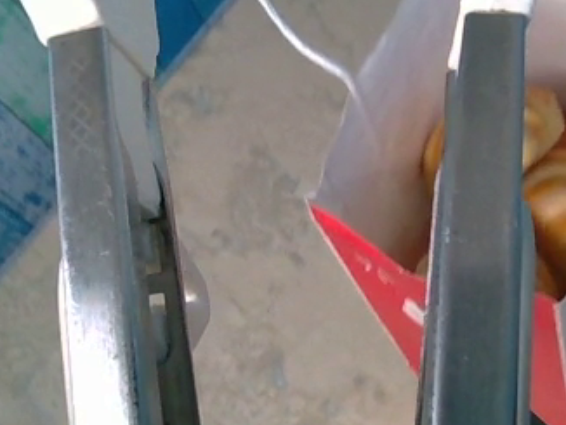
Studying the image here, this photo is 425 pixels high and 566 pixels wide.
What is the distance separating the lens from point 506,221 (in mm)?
67

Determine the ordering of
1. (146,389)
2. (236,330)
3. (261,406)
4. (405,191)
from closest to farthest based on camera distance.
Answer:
(146,389)
(405,191)
(261,406)
(236,330)

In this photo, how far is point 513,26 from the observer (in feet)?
0.231

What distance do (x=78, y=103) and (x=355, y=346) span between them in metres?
0.478

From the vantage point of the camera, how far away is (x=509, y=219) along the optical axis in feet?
0.221

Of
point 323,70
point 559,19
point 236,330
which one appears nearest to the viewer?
point 559,19

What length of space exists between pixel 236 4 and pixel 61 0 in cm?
74.5

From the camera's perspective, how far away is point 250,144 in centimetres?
67.1

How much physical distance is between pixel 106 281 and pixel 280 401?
0.483m

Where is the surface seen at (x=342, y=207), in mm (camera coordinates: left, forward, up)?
(-27, 301, 3)

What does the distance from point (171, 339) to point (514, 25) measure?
0.053 m

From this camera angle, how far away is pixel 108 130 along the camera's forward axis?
0.236 feet

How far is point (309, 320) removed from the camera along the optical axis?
554mm

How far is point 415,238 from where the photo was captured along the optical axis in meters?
0.369

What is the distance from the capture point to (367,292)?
345mm

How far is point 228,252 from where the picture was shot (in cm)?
61.8

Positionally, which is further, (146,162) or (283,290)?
(283,290)

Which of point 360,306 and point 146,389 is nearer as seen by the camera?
point 146,389

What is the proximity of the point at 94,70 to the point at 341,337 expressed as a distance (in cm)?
48.3

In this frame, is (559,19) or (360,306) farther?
(360,306)

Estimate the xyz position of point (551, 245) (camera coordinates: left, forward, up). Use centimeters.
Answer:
(-13.0, 32.7, -1.6)

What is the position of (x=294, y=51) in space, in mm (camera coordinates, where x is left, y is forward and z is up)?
(-12, 710, 170)
